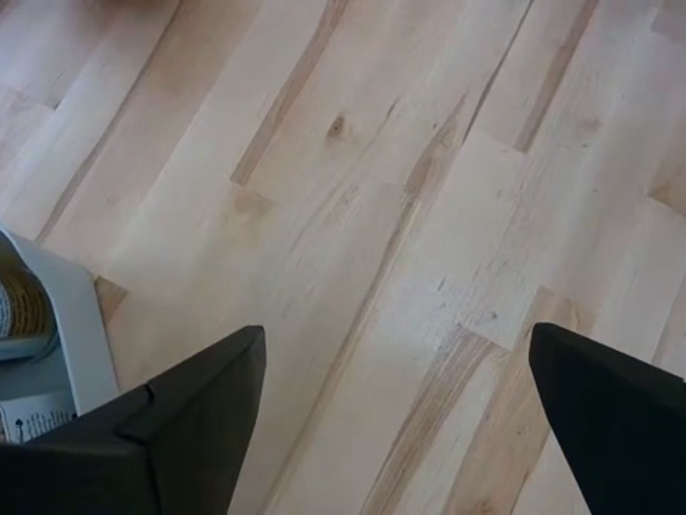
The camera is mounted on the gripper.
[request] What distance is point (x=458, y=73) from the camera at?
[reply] 331 mm.
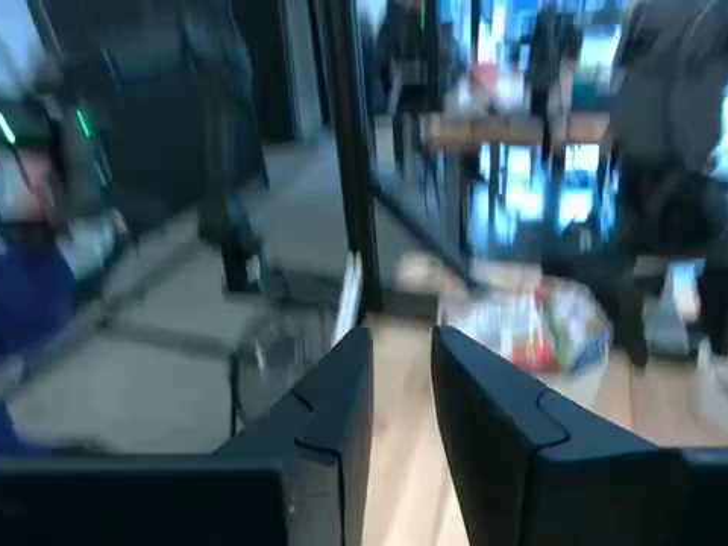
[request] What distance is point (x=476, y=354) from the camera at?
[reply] 89 mm.
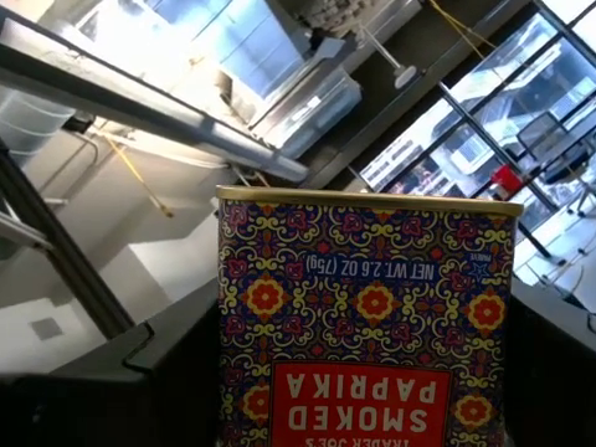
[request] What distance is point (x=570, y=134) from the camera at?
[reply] 3531 mm.
